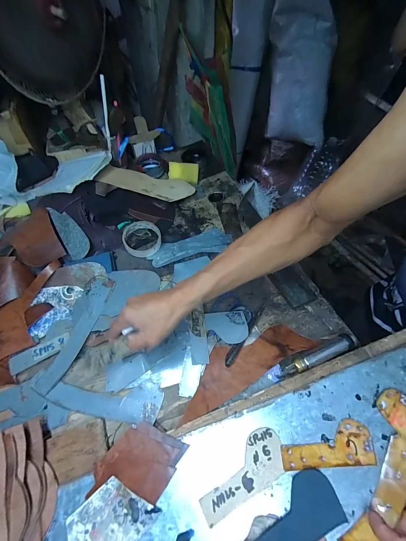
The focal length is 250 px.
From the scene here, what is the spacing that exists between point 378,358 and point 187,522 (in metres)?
0.339

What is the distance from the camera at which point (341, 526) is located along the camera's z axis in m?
0.294

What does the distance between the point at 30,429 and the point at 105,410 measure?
9.9 cm

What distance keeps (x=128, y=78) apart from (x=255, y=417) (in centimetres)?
127.1

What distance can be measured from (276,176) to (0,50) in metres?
1.509

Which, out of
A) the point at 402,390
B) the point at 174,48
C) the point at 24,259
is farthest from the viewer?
the point at 174,48

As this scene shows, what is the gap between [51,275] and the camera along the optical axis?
0.507m

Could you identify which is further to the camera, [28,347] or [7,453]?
[28,347]

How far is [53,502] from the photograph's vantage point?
320mm

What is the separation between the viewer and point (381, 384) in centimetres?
36.1

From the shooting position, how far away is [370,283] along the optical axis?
1422 millimetres

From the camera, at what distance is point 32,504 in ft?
1.001

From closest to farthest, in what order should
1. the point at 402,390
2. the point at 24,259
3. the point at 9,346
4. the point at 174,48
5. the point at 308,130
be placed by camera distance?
1. the point at 402,390
2. the point at 9,346
3. the point at 24,259
4. the point at 174,48
5. the point at 308,130

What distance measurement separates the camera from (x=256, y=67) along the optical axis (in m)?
1.422

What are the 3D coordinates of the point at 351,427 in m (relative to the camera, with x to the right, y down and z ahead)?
(0.200, 0.212, 0.339)

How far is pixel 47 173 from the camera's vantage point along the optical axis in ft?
2.333

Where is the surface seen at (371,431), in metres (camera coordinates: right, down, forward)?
(0.225, 0.216, 0.336)

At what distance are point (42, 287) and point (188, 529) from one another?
45.7cm

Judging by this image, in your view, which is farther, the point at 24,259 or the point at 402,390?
the point at 24,259

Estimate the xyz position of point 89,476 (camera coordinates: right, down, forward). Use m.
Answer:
(-0.150, 0.273, 0.332)

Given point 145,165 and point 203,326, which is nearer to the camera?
point 203,326

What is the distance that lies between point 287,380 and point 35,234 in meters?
0.563

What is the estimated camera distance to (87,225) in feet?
1.907
